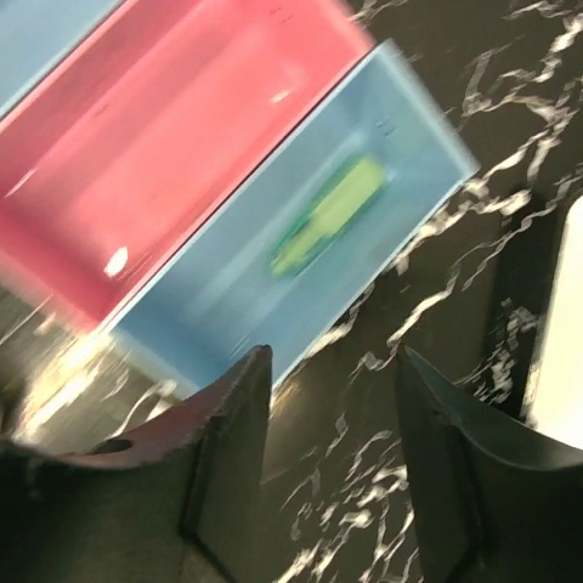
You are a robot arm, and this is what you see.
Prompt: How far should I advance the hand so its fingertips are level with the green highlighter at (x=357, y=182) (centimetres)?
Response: 14 cm forward.

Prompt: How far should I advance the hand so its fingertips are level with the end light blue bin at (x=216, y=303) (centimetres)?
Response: 9 cm forward.

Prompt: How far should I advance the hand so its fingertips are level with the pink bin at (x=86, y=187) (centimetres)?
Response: 12 cm forward.

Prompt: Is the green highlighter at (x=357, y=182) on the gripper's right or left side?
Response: The green highlighter at (x=357, y=182)? right.

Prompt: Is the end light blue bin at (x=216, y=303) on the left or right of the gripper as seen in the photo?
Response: It's left for the end light blue bin at (x=216, y=303).

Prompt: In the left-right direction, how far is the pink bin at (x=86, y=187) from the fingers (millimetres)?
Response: Roughly 124 mm to the left for the pink bin at (x=86, y=187).

